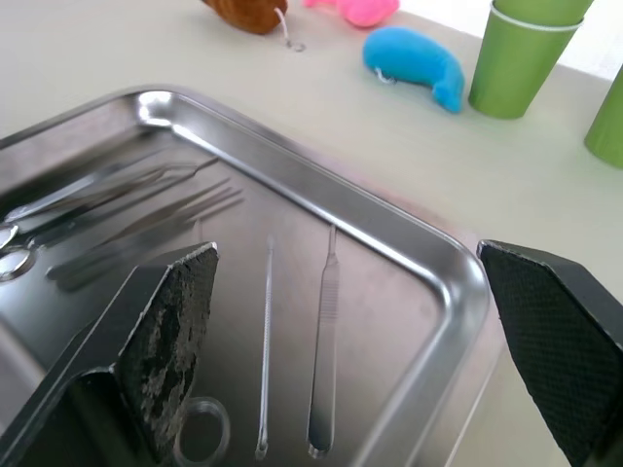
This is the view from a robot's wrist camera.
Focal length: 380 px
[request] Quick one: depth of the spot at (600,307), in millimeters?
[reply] 63 millimeters.
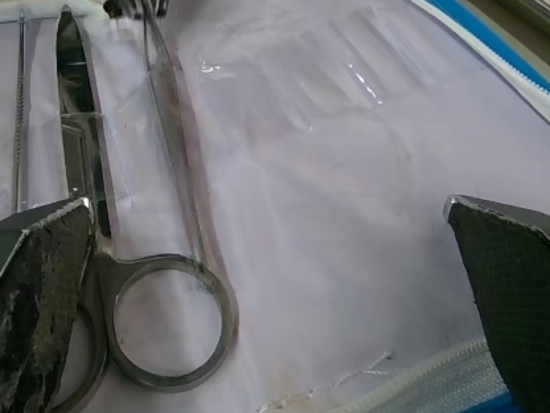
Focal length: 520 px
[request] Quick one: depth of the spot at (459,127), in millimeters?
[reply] 121 millimeters.
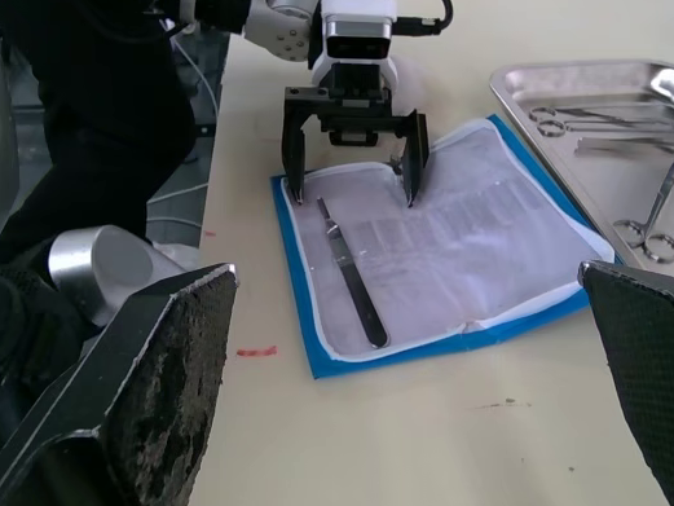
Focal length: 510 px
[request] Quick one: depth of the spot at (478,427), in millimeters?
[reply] 237 millimeters.
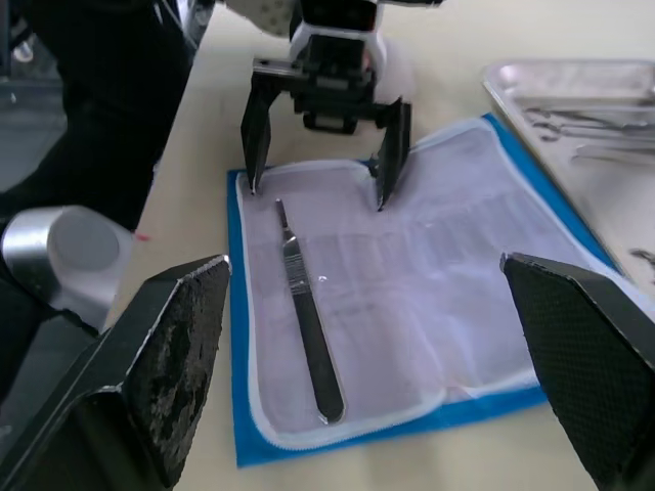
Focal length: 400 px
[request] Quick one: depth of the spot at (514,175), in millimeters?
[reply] 240 millimeters.
